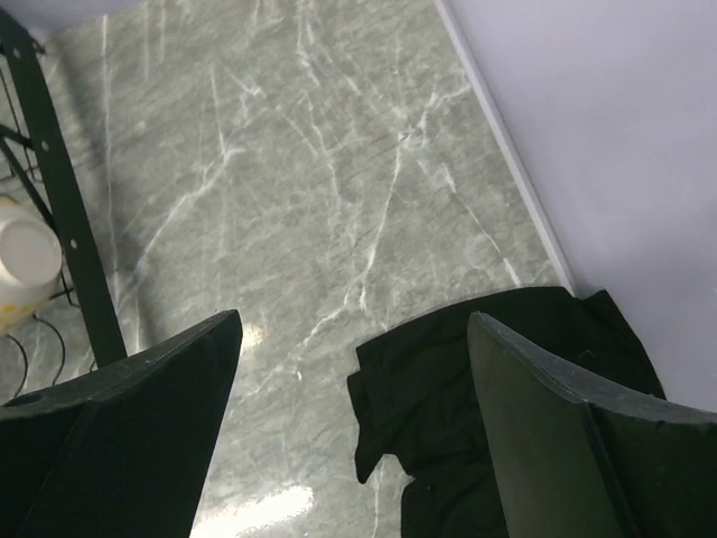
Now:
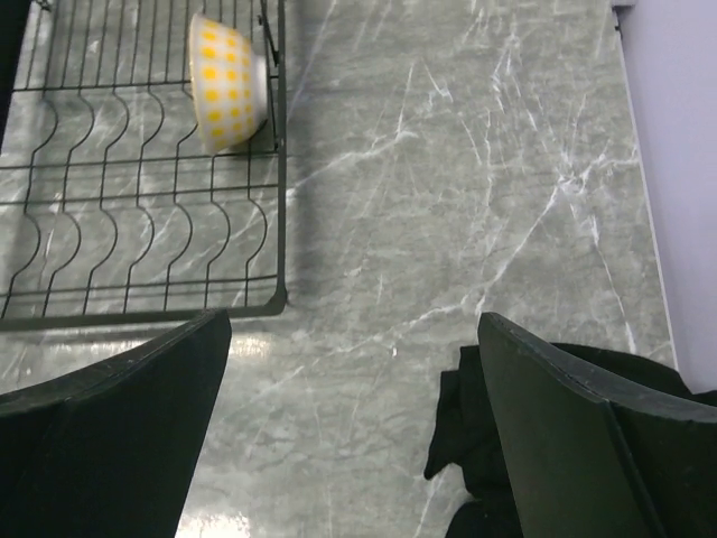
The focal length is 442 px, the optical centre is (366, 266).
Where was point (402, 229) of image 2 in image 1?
[264, 253]
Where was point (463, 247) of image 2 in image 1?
[327, 247]
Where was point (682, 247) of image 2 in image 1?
[537, 160]
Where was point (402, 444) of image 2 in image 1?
[336, 455]
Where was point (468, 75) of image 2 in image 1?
[272, 60]
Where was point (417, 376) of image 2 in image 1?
[327, 389]
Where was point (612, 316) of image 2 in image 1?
[489, 258]
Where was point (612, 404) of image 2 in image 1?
on the gripper
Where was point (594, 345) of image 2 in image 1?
[480, 294]
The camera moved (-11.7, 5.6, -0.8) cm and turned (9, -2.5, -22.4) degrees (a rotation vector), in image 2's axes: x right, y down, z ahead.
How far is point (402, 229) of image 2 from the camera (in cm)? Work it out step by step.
In image 1: (264, 253)
Lens distortion: small
Corrected for the turn = (264, 253) rotated by (-9, 2.5, 22.4) degrees = (283, 287)
Disparity in x = 283 − 402 = -119 px
Pixels from centre = 283 − 366 = -83 px
Depth = (focal length × move right − pixels from centre × move ahead) ÷ disparity = (442 × (-11.7) − (-83) × (-0.8)) ÷ (-119) = (-5171.4 − 66.4) ÷ (-119) = -5237.8 ÷ (-119) = 44.0 cm
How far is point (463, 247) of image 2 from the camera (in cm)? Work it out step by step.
In image 1: (327, 247)
Lens distortion: small
Corrected for the turn = (327, 247) rotated by (-9, 2.5, 22.4) degrees = (343, 305)
Disparity in x = 343 − 463 = -120 px
Pixels from centre = 343 − 366 = -23 px
Depth = (focal length × move right − pixels from centre × move ahead) ÷ disparity = (442 × (-11.7) − (-23) × (-0.8)) ÷ (-120) = (-5171.4 − 18.4) ÷ (-120) = -5189.8 ÷ (-120) = 43.2 cm
